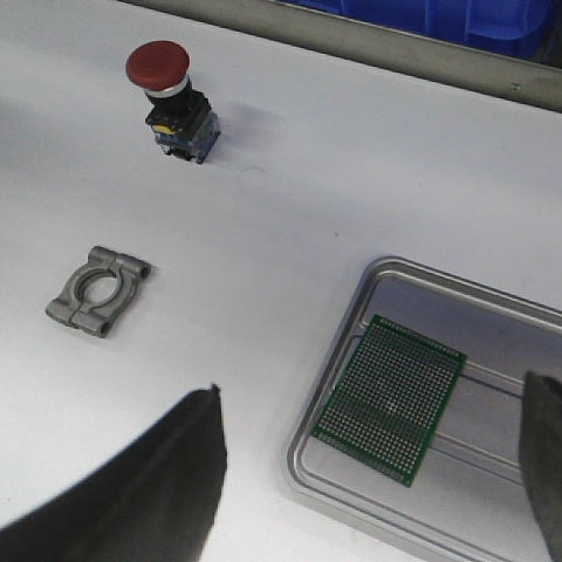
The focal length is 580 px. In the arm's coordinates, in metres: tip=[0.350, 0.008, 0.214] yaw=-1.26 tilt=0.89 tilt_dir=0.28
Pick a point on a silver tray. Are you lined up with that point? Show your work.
Silver tray: at (464, 509)
Where the gripper would land if lowered straight down: (362, 537)
Offset right in the image: about 0.051 m
Offset up in the image: about 0.012 m
Image right, in the arm's axes = (cos(yaw), sin(yaw)) = (cos(-1.26), sin(-1.26)) = (0.306, -0.952)
Image up, in the arm's axes = (-sin(yaw), cos(yaw)) = (0.952, 0.306)
Move = offset right * image right + offset up * image up = 0.051 * (0.306, -0.952) + 0.012 * (0.952, 0.306) = (0.027, -0.045) m
New position = tip + move = (0.350, 0.008) + (0.027, -0.045) = (0.377, -0.037) m
Distance to move = sqrt(0.027^2 + (-0.045)^2) = 0.052 m
Lined up (within 0.02 m)? 0.052 >= 0.02, so no
